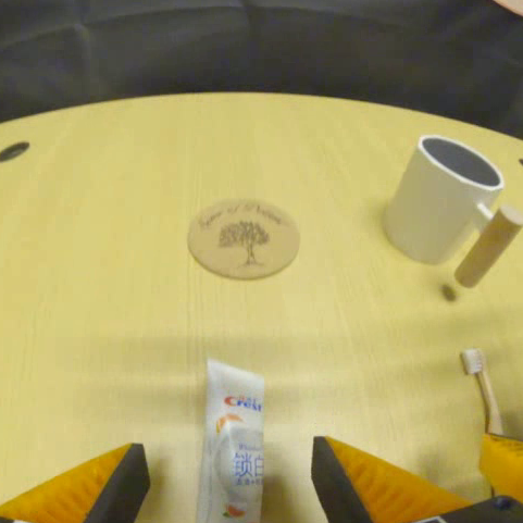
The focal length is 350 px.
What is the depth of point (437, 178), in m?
0.211
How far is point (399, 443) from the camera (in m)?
0.192
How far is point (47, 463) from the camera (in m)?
0.176
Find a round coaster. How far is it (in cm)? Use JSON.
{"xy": [241, 240], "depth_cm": 28.0}
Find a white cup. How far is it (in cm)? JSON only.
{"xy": [439, 210], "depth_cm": 23.0}
